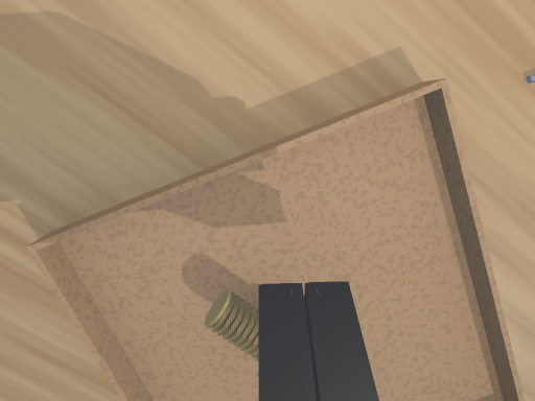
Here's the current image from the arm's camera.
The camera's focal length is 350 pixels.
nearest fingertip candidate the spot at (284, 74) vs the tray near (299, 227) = The tray near (299, 227).
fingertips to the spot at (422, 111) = 7.7 centimeters.
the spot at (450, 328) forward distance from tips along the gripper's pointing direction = 1.4 centimeters.
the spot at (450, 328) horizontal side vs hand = Right.
